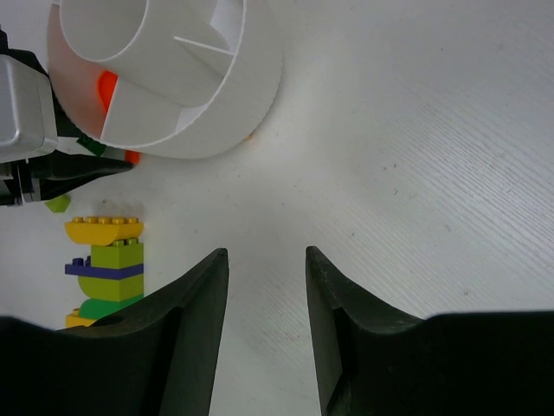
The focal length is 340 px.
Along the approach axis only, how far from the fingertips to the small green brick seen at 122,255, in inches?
3.2 in

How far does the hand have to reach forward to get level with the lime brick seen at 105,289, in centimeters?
5.8 cm

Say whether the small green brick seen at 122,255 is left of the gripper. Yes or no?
Yes

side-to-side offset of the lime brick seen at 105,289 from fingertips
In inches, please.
5.8 in left

